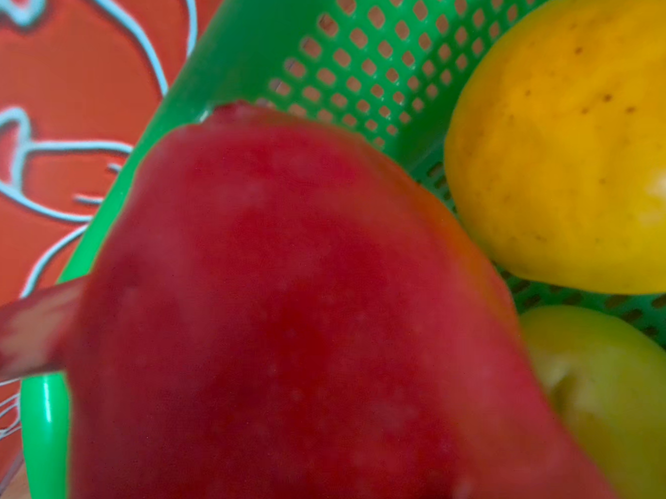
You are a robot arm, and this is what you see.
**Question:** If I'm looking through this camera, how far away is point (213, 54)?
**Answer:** about 8.9 centimeters

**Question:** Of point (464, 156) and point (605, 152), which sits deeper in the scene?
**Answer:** point (464, 156)

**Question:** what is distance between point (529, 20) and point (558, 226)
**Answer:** about 4.9 centimeters

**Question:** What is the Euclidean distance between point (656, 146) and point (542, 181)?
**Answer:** about 1.9 centimeters

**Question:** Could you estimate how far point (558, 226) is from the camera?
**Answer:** about 7.7 centimeters

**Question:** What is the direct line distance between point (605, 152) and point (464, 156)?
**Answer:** about 3.2 centimeters

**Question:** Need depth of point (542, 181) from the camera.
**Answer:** about 7.6 centimeters

